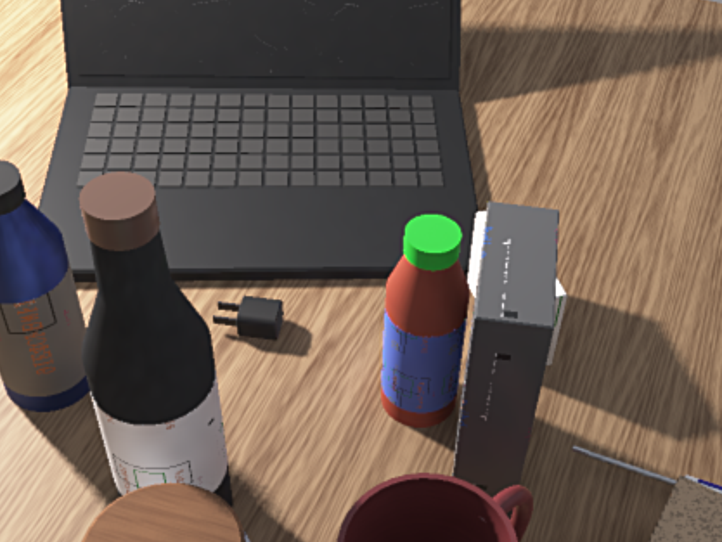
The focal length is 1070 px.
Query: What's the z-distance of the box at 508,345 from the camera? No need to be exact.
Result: Approx. 50cm.
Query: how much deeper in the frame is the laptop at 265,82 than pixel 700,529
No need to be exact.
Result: Approx. 33cm.
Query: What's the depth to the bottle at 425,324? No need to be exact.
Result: Approx. 59cm.
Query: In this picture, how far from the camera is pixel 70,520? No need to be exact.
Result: Approx. 60cm.
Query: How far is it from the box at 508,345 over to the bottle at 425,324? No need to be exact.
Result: Approx. 10cm.
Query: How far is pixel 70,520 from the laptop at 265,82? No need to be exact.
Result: Approx. 40cm.
